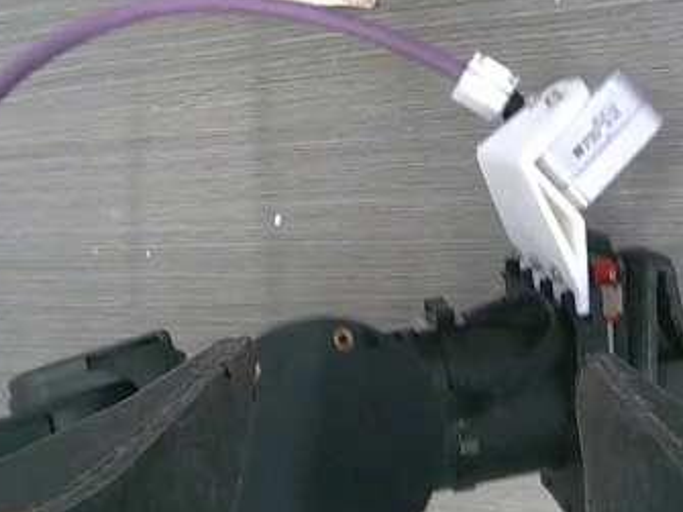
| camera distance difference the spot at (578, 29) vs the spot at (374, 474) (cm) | 16.7 |
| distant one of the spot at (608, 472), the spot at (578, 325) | spot at (578, 325) |
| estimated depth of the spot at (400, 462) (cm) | 19.0 |
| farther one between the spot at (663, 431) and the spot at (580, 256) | spot at (580, 256) |
